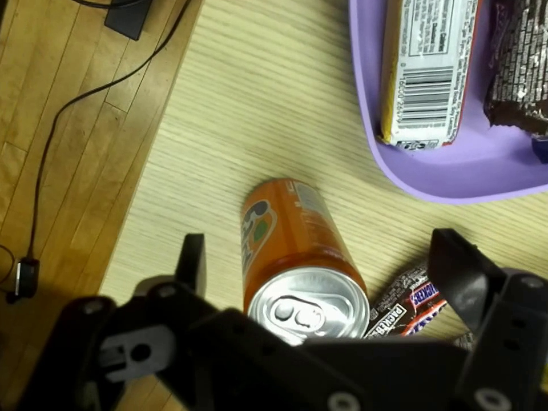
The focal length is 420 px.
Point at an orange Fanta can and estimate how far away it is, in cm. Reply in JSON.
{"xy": [293, 228], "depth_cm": 20.2}
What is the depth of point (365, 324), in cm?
18.5
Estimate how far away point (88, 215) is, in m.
1.096
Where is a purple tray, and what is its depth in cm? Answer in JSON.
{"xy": [464, 183], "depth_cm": 25.2}
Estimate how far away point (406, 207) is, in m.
0.278
